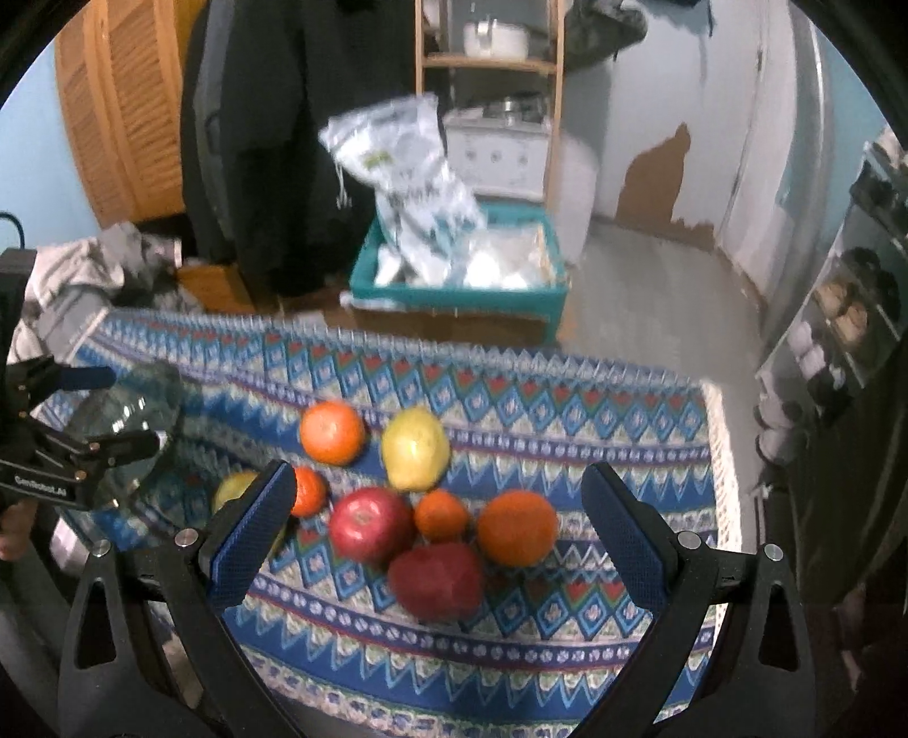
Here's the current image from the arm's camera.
Judging by eye, the teal crate seen at 543,303 is 0.530 m from the camera.
Weighing the yellow pear seen at 414,441 against the red apple seen at 370,526 for camera distance, the nearer is the red apple.
A gripper closing on the yellow pear seen at 414,441 needs an opening of about 0.060 m.
